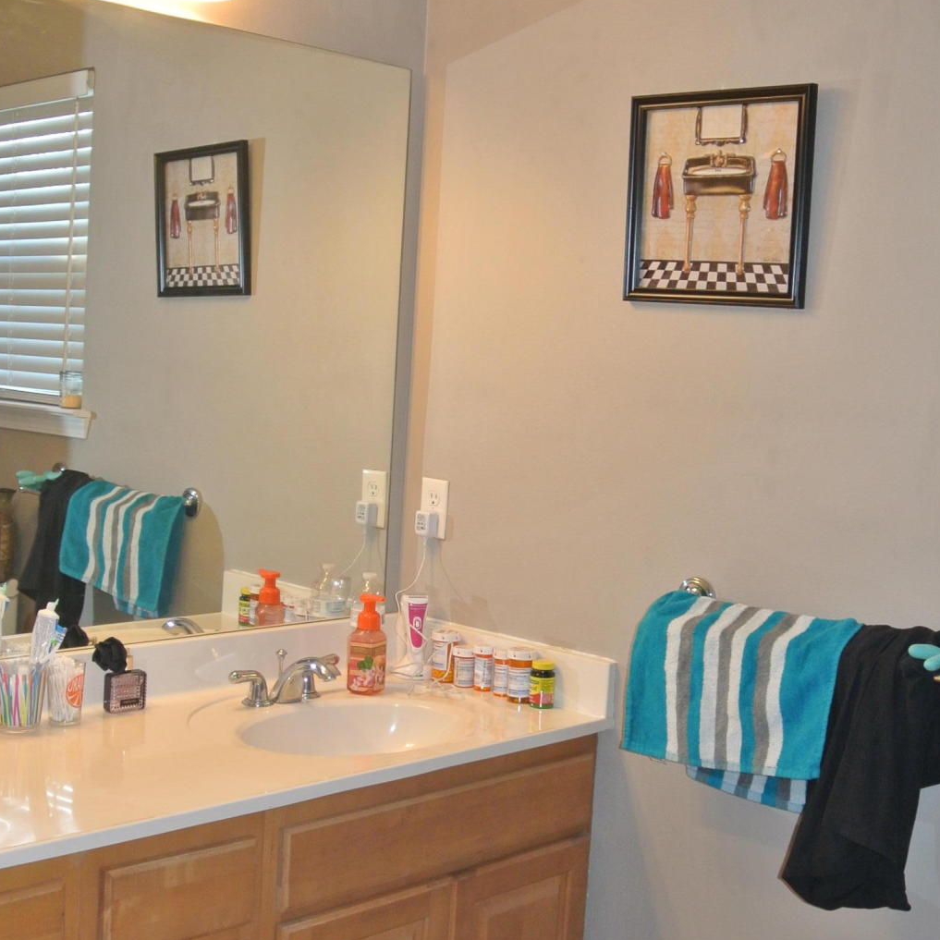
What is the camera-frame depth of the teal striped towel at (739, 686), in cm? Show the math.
Edges: (628, 661), (830, 715)
Real size parallel to the image plane ≈ 32.9 cm
Apparent size = √((830 − 628)² + (715 − 661)²) = 209 px
Focal length ≈ 1440 px
Depth = focal length × real size ÷ apparent size = 1440 × 32.9 ÷ 209 = 226.7 cm
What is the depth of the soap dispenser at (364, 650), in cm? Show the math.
Edges: (368, 592), (365, 695)
Real size parallel to the image plane ≈ 19.1 cm
Apparent size = √((368 − 365)² + (695 − 592)²) = 103 px
Depth = focal length × real size ÷ apparent size = 1440 × 19.1 ÷ 103 = 267.0 cm
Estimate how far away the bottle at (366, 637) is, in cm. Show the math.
Edges: (368, 592), (365, 696)
Real size parallel to the image plane ≈ 19.2 cm
Apparent size = √((368 − 365)² + (696 − 592)²) = 104 px
Depth = focal length × real size ÷ apparent size = 1440 × 19.2 ÷ 104 = 265.8 cm
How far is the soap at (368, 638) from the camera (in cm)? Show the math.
Edges: (368, 592), (365, 696)
Real size parallel to the image plane ≈ 19.2 cm
Apparent size = √((368 − 365)² + (696 − 592)²) = 104 px
Depth = focal length × real size ÷ apparent size = 1440 × 19.2 ÷ 104 = 265.8 cm
